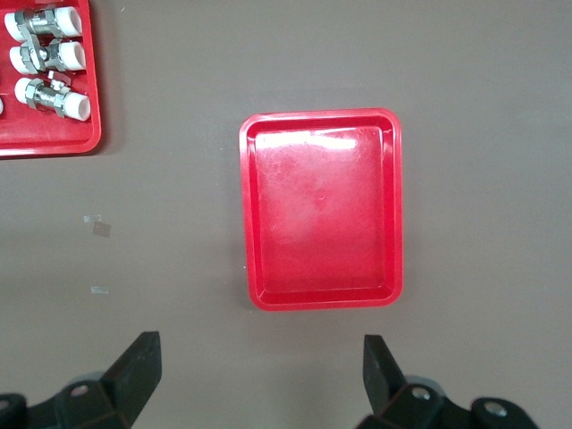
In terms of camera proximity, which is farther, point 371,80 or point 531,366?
point 531,366

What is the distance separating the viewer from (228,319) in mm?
630

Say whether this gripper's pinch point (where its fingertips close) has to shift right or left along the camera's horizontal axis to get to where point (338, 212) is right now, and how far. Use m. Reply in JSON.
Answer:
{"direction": "right", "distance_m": 0.098}

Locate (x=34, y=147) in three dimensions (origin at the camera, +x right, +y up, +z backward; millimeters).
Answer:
(-429, 115, -579)

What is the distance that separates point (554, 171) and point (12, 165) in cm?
94.6

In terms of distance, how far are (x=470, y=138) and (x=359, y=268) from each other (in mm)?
293

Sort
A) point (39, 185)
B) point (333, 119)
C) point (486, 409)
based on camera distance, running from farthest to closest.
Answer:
1. point (39, 185)
2. point (333, 119)
3. point (486, 409)

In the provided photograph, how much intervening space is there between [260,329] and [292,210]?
22.6 cm

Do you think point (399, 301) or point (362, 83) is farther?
point (399, 301)

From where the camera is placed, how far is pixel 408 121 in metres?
0.586

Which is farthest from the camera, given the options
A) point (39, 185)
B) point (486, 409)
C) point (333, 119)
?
point (39, 185)

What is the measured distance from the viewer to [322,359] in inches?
25.13

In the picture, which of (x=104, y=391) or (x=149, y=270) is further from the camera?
(x=149, y=270)

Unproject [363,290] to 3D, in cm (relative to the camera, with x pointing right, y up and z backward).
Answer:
(13.4, -13.2, -61.6)

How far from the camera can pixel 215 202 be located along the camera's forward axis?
0.606m

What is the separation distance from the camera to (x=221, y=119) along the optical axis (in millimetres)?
588

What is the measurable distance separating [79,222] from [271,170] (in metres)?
0.354

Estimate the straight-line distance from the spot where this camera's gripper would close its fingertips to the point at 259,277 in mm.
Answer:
445

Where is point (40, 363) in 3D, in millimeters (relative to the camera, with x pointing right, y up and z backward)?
(-465, -277, -643)

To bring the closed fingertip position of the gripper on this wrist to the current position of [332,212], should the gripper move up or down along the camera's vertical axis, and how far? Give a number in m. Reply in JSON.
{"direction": "up", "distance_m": 0.066}

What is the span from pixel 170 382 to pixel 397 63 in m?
0.701

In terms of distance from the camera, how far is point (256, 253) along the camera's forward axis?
0.593 m

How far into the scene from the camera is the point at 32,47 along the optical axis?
1.718ft

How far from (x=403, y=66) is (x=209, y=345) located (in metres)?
0.598

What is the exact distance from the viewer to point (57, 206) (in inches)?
23.95

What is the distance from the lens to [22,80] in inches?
21.34

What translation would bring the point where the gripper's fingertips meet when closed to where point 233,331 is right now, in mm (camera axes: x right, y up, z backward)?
(-89, -152, -469)
